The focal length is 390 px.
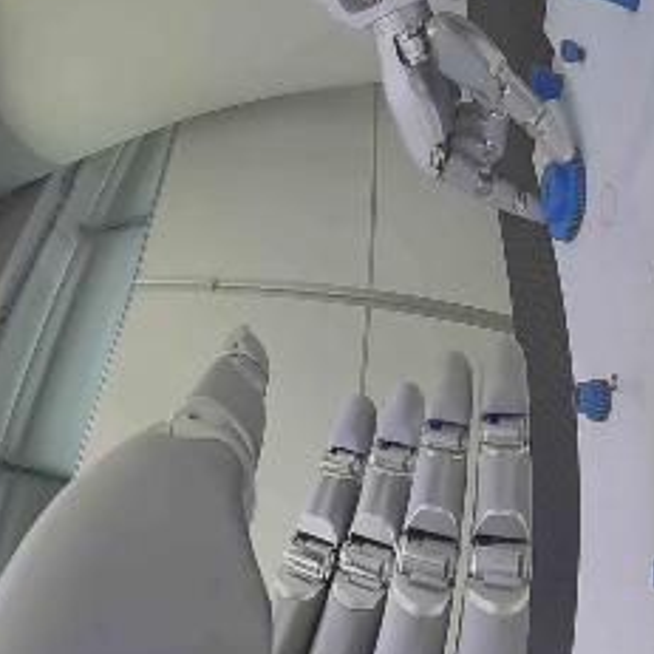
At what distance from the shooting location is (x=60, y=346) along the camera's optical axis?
5.787ft

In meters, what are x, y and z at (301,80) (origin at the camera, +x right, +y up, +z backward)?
(-0.061, 0.802, -1.510)

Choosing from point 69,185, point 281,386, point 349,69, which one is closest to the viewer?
point 281,386

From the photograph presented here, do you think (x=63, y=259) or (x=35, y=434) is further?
(x=63, y=259)

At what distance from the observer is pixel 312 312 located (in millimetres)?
1261

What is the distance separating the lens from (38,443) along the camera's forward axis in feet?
5.053

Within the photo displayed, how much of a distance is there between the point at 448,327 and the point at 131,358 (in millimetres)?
1061

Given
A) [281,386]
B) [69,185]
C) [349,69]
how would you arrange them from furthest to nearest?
1. [69,185]
2. [349,69]
3. [281,386]

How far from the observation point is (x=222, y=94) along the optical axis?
4.936ft

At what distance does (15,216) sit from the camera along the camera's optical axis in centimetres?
162.9

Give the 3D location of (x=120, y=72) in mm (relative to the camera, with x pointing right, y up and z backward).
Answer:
(-743, 880, -1336)

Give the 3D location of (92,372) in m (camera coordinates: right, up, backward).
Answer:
(-1.160, -0.131, -1.670)

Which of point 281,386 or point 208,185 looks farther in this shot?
point 208,185

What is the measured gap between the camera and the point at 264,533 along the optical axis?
94.2 centimetres

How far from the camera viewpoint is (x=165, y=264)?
1382mm

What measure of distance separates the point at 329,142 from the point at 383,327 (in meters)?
0.708

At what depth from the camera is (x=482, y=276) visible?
4.290ft

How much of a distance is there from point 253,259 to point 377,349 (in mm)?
503

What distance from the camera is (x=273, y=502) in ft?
3.314

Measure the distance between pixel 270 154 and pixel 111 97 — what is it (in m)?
0.691

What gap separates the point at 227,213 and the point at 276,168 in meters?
0.251

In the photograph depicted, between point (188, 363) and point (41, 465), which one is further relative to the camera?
point (41, 465)

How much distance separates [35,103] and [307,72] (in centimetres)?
114.5
